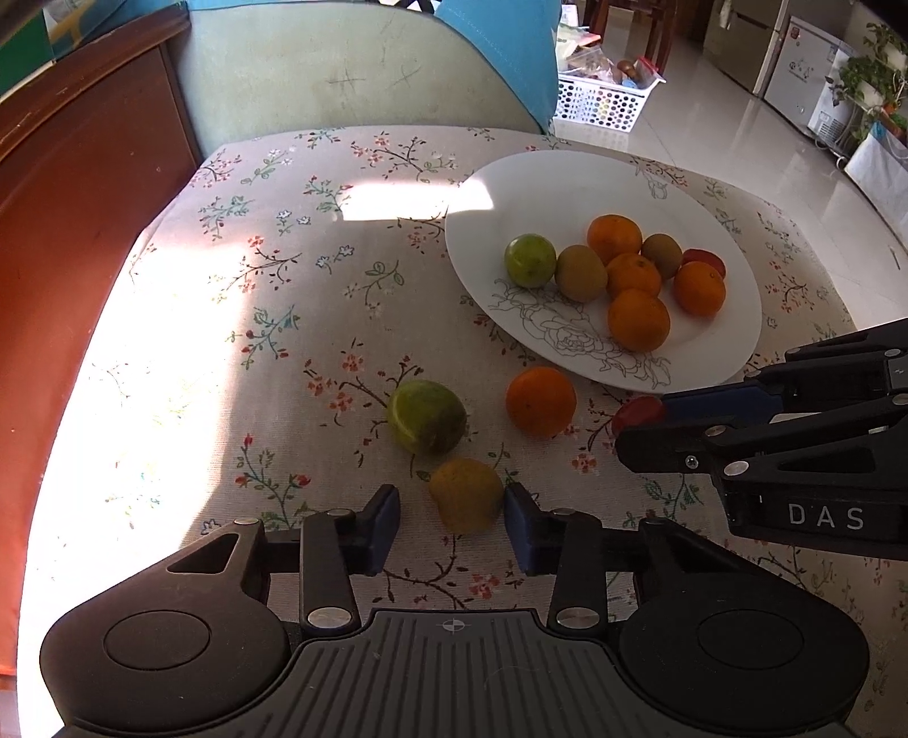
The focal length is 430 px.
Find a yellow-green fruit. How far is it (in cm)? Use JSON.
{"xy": [465, 487], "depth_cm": 15.3}
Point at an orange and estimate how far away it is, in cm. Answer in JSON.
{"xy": [540, 401], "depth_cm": 17.1}
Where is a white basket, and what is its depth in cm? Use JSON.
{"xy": [588, 101], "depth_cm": 94.8}
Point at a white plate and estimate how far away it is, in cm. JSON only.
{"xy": [550, 193], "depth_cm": 26.0}
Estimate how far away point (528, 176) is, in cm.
26.1
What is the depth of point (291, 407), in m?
0.187
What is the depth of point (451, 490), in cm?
15.2
